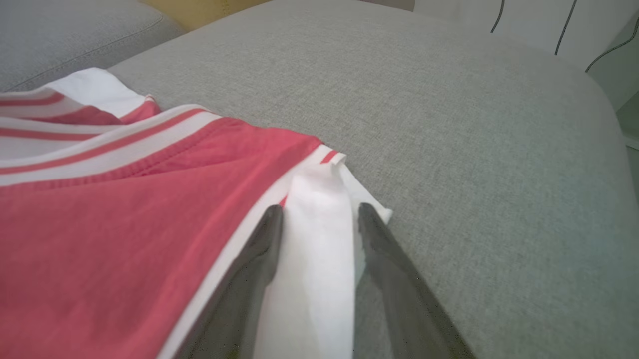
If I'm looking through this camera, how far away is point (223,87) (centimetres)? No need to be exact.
~21 centimetres

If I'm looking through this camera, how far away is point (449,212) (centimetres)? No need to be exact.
~14 centimetres

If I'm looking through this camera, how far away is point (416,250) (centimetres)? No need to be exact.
~13 centimetres

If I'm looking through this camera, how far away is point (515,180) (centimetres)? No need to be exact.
~17 centimetres

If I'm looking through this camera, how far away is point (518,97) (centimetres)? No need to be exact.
~23 centimetres

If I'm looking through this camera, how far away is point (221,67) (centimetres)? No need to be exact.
~24 centimetres

